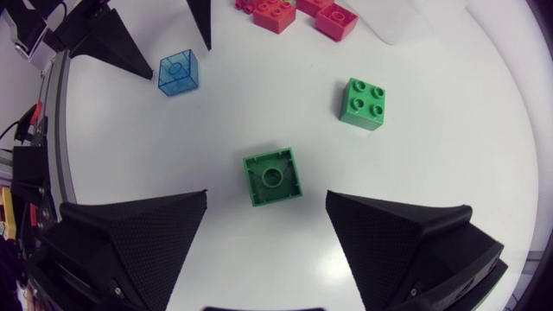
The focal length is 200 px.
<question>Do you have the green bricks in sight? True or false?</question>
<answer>True</answer>
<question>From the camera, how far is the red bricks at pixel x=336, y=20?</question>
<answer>15.2 centimeters, roughly.</answer>
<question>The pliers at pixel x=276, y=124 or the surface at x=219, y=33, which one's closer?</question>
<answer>This photo doesn't show any pliers.</answer>
